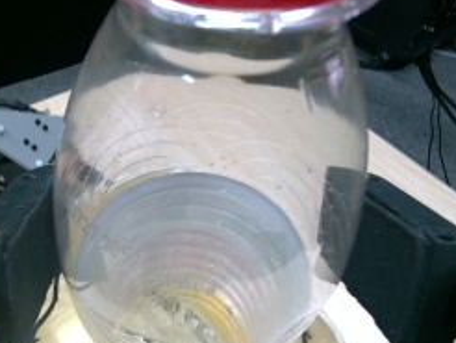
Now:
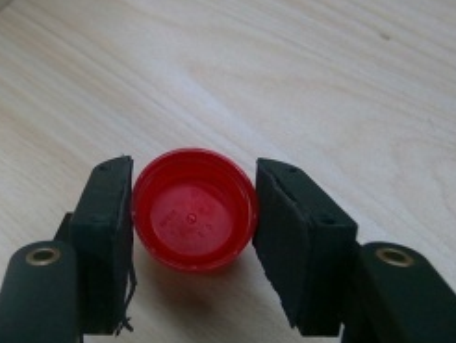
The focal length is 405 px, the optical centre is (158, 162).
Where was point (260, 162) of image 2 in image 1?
on the gripper
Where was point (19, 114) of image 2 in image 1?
out of view
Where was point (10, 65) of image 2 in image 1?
out of view
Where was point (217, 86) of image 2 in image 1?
out of view
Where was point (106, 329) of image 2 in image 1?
on the gripper
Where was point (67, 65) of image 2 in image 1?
out of view
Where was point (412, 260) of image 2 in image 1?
on the gripper
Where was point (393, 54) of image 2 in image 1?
out of view
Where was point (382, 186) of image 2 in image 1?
out of view
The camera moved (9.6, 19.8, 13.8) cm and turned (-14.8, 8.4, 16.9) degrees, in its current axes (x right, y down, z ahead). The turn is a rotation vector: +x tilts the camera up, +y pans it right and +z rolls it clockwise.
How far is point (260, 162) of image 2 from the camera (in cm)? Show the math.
Same point in image 1: it moves with the camera, so can't triangulate
Depth by eye ≈ 9.4 cm
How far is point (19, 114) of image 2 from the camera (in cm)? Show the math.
Same point in image 1: out of view, so can't triangulate
Depth by eye ≈ 14.3 cm
